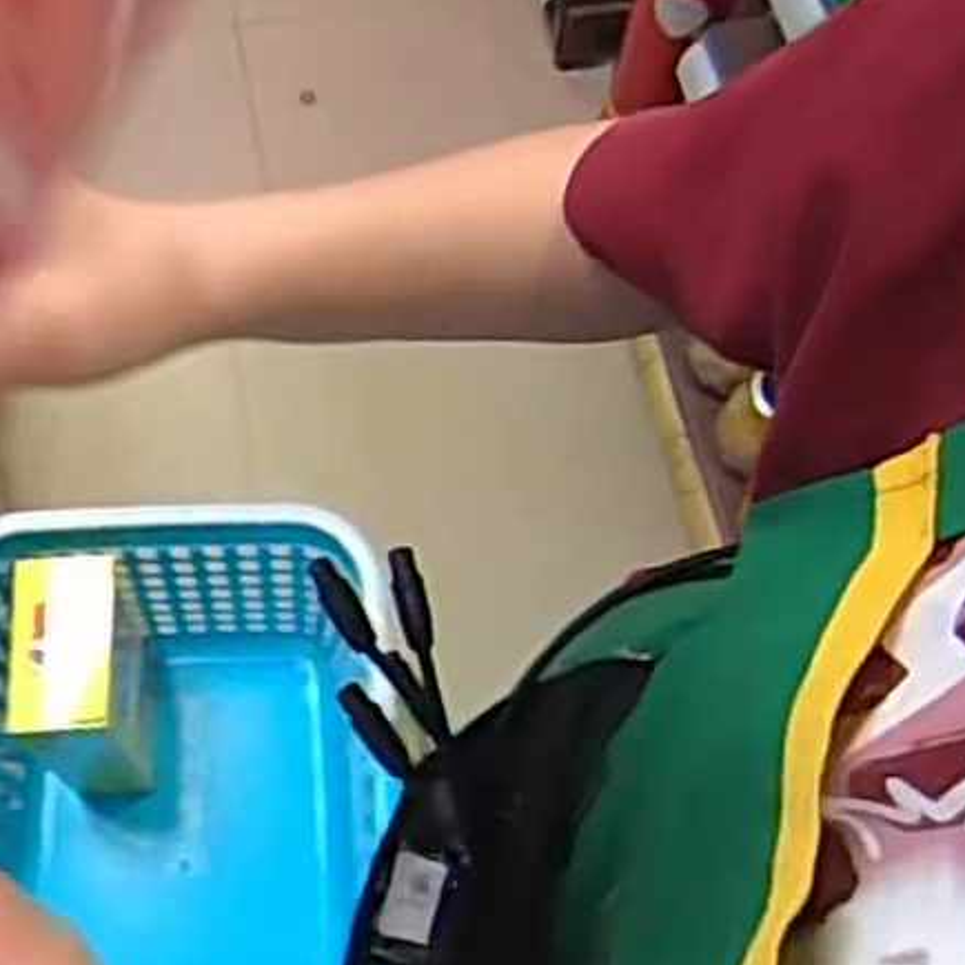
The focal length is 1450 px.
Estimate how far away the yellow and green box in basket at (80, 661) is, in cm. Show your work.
Edges: (86, 553), (84, 796)
Physical size ≈ 16.6 cm
Apparent size = √((86 - 84)² + (796 - 553)²) = 243 px
Depth = focal length · physical size / apparent size = 1450 · 16.6 / 243 = 99.1 cm
